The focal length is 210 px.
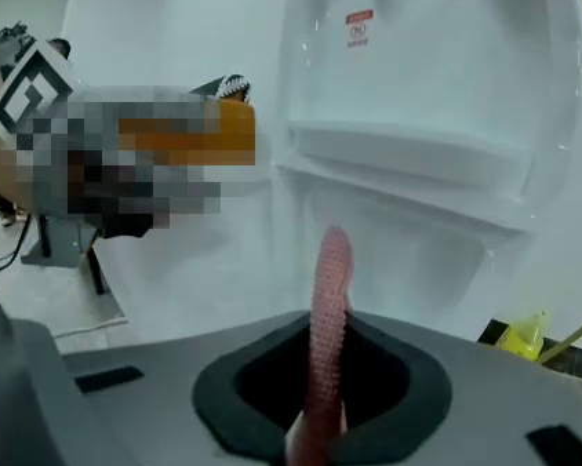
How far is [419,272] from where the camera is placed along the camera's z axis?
211mm

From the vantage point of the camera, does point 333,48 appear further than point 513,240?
Yes

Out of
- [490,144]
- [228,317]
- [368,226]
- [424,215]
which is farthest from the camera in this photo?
[228,317]

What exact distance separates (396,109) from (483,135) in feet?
0.270

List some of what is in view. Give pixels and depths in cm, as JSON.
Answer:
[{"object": "pink cloth", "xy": [330, 308], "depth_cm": 8.7}]

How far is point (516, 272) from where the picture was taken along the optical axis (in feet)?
0.403

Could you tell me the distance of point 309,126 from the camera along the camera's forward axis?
16.9 cm

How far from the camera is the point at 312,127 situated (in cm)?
16.6

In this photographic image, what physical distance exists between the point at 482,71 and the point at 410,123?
0.077 m

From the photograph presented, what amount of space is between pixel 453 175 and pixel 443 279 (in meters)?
0.135

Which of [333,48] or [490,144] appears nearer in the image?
[490,144]

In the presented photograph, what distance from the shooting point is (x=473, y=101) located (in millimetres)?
104

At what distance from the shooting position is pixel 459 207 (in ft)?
0.387

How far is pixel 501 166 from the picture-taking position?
0.085 metres

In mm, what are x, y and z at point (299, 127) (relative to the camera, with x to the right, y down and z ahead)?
(6, -100, 184)

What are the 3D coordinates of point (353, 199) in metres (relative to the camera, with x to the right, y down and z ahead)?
(0.077, -0.041, 0.245)

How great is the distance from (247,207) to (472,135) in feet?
0.979

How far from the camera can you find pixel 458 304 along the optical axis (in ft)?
0.589
